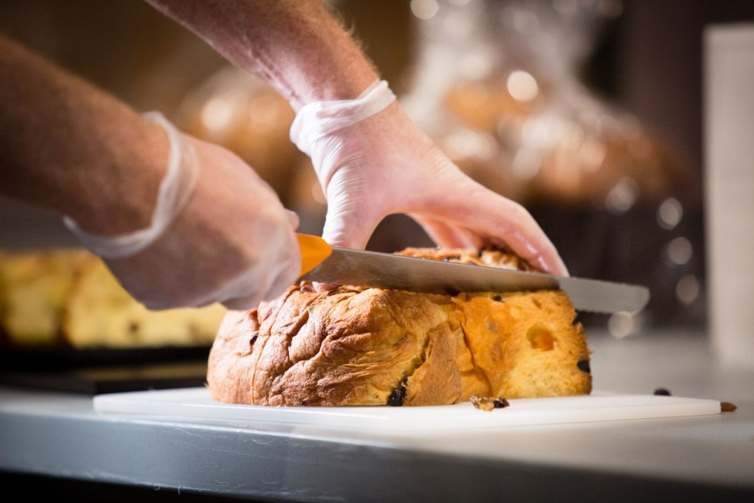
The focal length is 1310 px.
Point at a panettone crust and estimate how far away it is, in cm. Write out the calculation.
Position in the image: (400, 345)
Edges: (210, 354), (584, 339)
Span in the image = √((584 − 210)² + (354 − 339)²) = 374 px
Real span ≈ 21.7 cm
Depth = focal length × real span ÷ span in the image = 1310 × 21.7 ÷ 374 = 76.0 cm
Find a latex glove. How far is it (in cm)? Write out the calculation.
Position in the image: (406, 180)
Edges: (293, 124), (567, 271)
Span in the image = √((567 − 293)² + (271 − 124)²) = 311 px
Real span ≈ 19.2 cm
Depth = focal length × real span ÷ span in the image = 1310 × 19.2 ÷ 311 = 80.9 cm
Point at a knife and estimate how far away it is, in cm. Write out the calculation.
Position in the image: (456, 276)
Edges: (302, 258), (646, 300)
Span in the image = √((646 − 302)² + (300 − 258)²) = 347 px
Real span ≈ 20.4 cm
Depth = focal length × real span ÷ span in the image = 1310 × 20.4 ÷ 347 = 77.0 cm
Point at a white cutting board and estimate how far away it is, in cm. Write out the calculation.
Position in the image: (415, 415)
Edges: (98, 410), (717, 410)
Span in the image = 717 − 98 = 619 px
Real span ≈ 34.3 cm
Depth = focal length × real span ÷ span in the image = 1310 × 34.3 ÷ 619 = 72.6 cm
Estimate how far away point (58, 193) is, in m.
0.591
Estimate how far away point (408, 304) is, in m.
0.751
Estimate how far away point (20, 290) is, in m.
1.158
